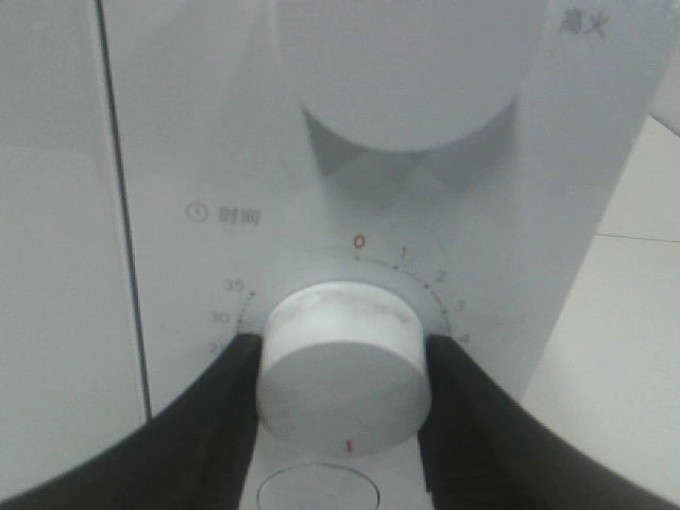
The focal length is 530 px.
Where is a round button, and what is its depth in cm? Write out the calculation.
Position in the image: (319, 495)
Endpoints: (259, 486), (376, 486)
Size in the image = 376 − 259 = 117 px
Physical size ≈ 3.3 cm
Depth = focal length × physical size ÷ size in the image = 530 × 3.3 ÷ 117 = 14.9 cm
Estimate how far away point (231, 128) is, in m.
0.093
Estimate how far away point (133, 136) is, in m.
0.094
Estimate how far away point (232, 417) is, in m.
0.100
